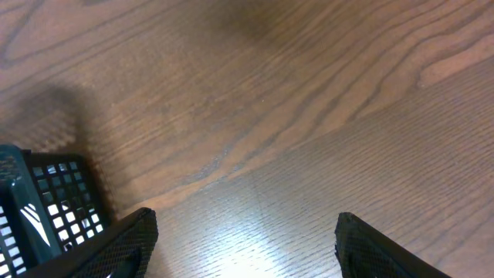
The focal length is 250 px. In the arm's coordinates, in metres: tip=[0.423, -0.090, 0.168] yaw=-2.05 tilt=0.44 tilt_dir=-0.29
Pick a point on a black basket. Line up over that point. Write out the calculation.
Black basket: pixel (54, 215)
Going straight down, the gripper lands at: (260, 170)
Gap right in the picture ~ -0.176 m
Gap up in the picture ~ -0.034 m
Picture right, in the arm's axes = (cos(yaw), sin(yaw)) = (cos(-2.05), sin(-2.05)) = (-0.461, -0.887)
Picture up, in the arm's axes = (-sin(yaw), cos(yaw)) = (0.887, -0.461)
Move = gap right * picture right + gap up * picture up = -0.176 * (-0.461, -0.887) + (-0.034) * (0.887, -0.461) = (0.051, 0.172) m
Goal = tip + move = (0.423, -0.090) + (0.051, 0.172) = (0.474, 0.082) m
Distance to move = sqrt(0.051**2 + 0.172**2) = 0.179 m
Lined up to begin with (within 0.02 m)? 0.179 >= 0.02, so no
